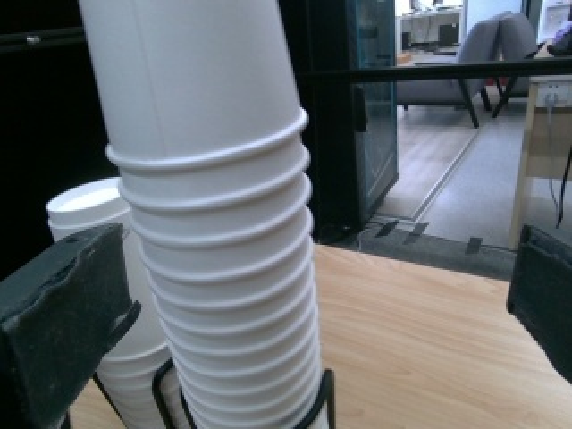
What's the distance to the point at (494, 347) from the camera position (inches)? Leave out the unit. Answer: 16
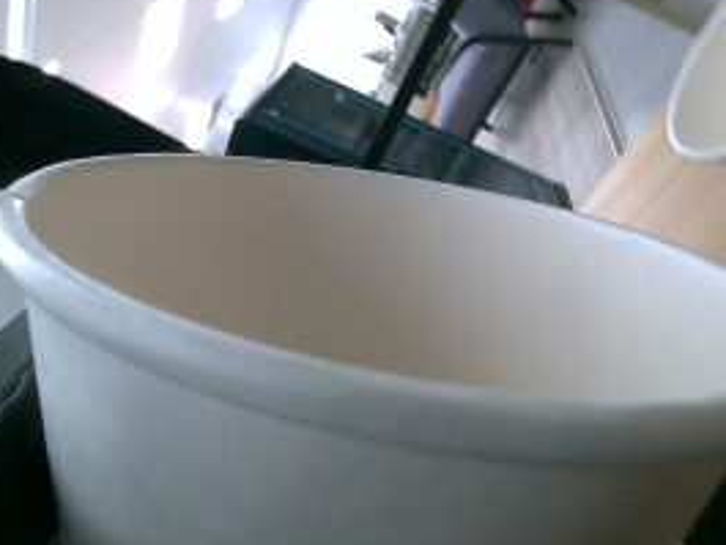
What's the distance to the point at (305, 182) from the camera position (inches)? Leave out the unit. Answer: 5
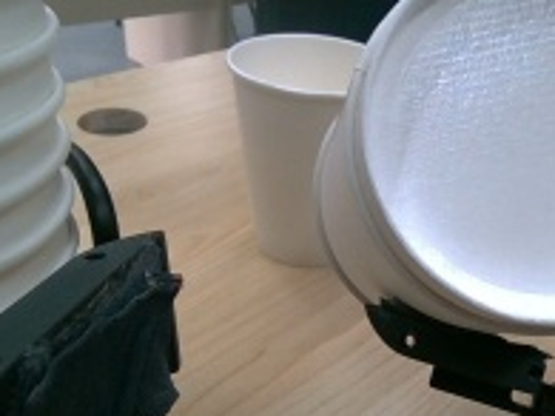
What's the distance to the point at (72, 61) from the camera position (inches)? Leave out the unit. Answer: 89
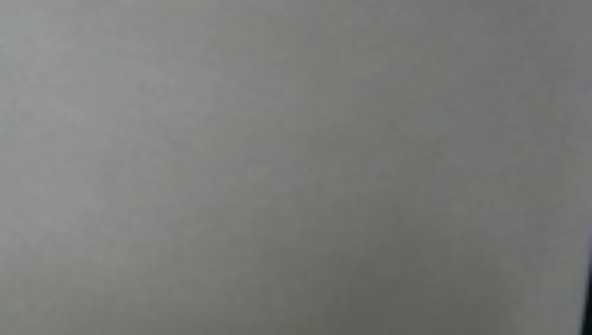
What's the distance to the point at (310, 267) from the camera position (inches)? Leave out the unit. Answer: 2
